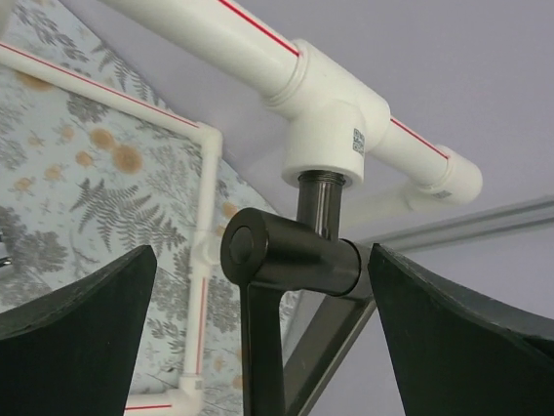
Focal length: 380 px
Between the spot at (262, 187) and the spot at (539, 252), what's closest to the camera? Answer: The spot at (539, 252)
Estimate the distance from the camera to the spot at (506, 217). Answer: 20.7 inches
Which is further into the scene, the spot at (14, 407) or the spot at (150, 224)? Answer: The spot at (150, 224)
Seen from the camera, which is farther off, the spot at (525, 268) or the spot at (422, 194)? Answer: The spot at (525, 268)
Using depth, how far is the spot at (14, 407) from the spot at (262, 187)? Answer: 23.8 inches
Tell me how far it is between the spot at (150, 224) and the spot at (539, 252). Answer: 19.9 inches
